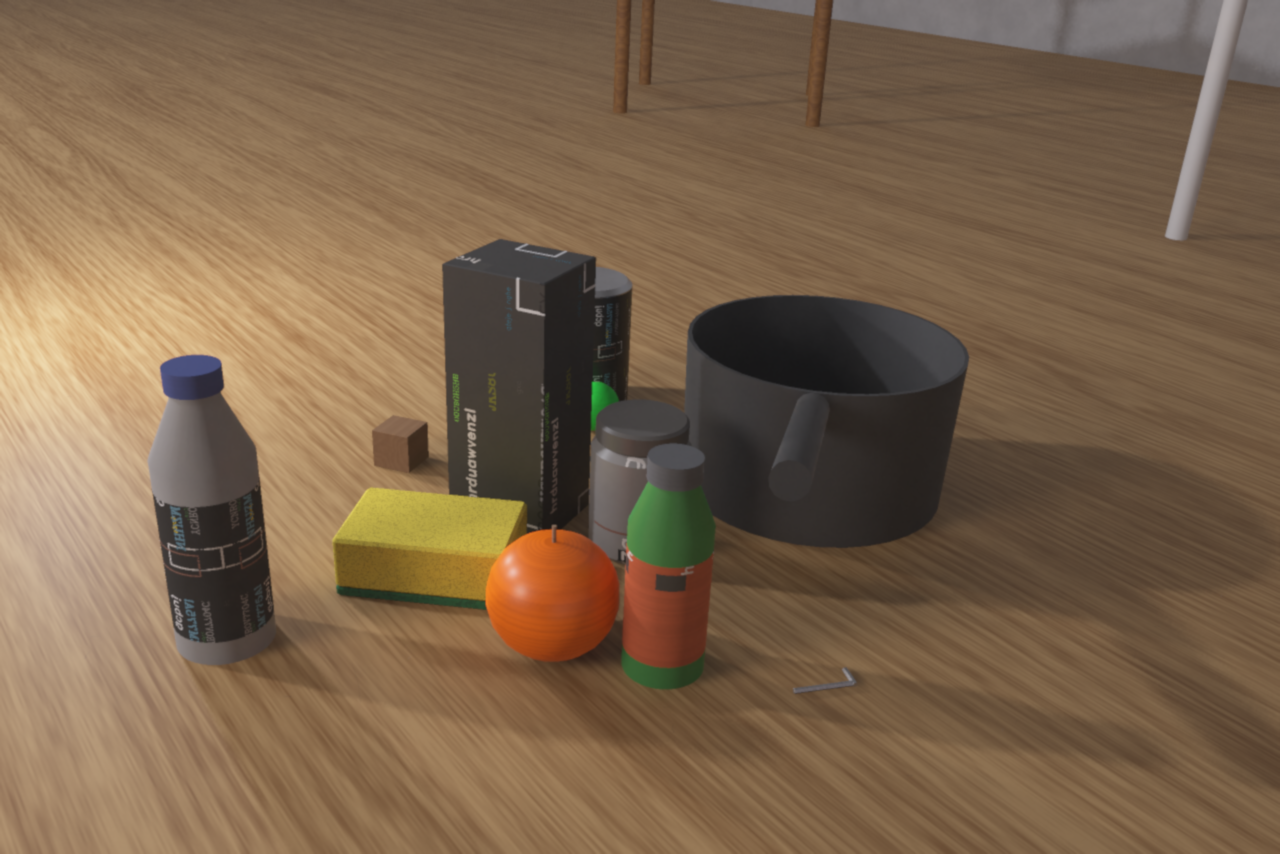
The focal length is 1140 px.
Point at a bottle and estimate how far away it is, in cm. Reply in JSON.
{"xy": [210, 518], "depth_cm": 59.7}
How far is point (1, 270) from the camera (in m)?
1.225
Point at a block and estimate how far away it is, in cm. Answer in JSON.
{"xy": [400, 443], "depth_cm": 84.1}
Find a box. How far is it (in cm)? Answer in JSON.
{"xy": [520, 377], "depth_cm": 71.8}
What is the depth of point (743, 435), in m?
0.766
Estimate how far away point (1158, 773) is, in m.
0.590
